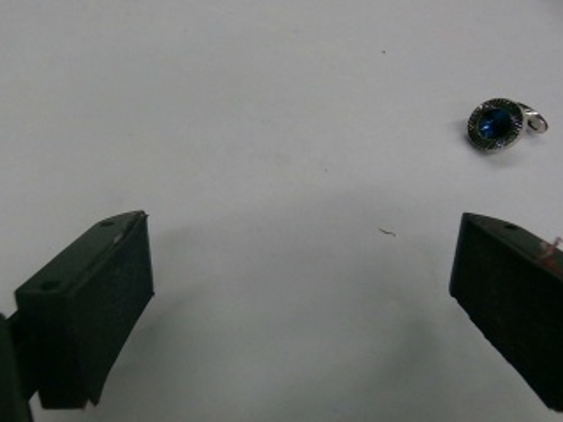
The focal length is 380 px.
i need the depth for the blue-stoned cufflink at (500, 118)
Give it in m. I'd say 0.14 metres.
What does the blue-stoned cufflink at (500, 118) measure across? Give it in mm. It measures about 17 millimetres.
